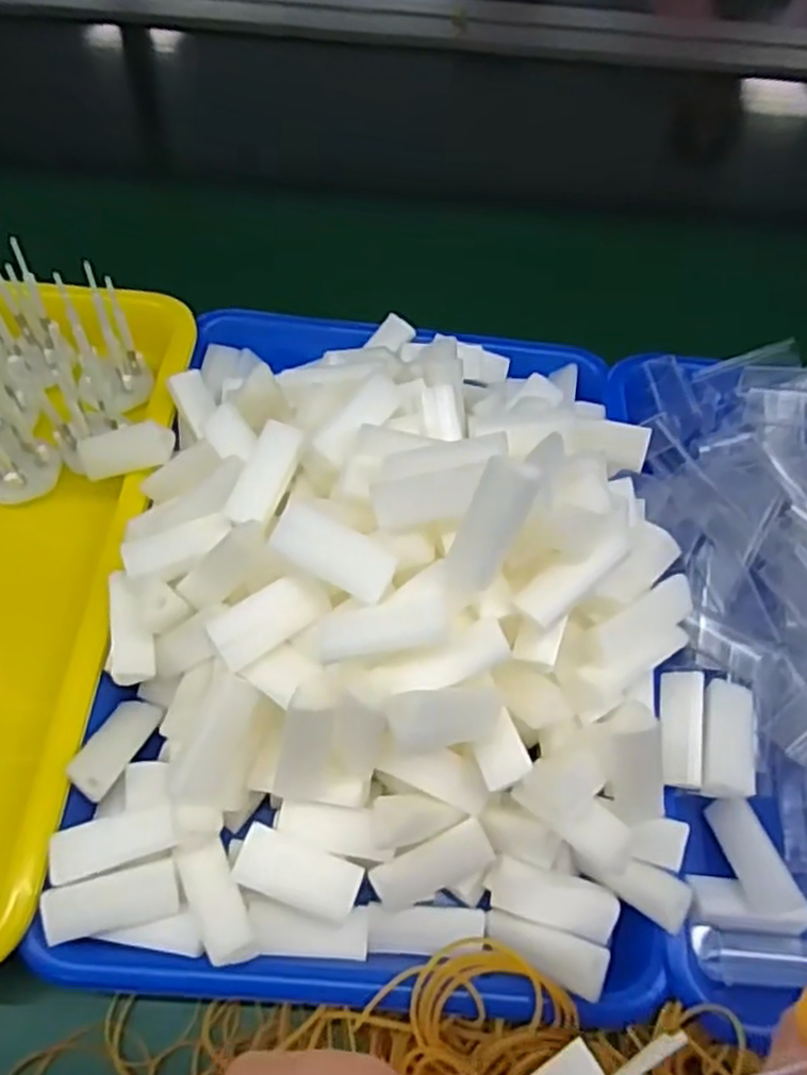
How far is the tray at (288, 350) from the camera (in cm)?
31.9
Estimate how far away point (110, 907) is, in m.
0.271
